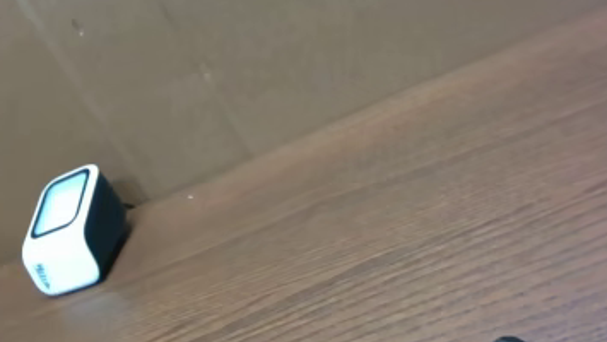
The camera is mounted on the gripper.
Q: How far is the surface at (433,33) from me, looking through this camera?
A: About 59.2 cm from the camera.
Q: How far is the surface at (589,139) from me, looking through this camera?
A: About 42.3 cm from the camera.
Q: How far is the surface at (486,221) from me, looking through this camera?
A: About 39.7 cm from the camera.
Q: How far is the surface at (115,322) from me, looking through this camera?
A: About 48.9 cm from the camera.
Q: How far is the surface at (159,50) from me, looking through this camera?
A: About 59.7 cm from the camera.
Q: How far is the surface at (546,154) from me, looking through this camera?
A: About 42.9 cm from the camera.
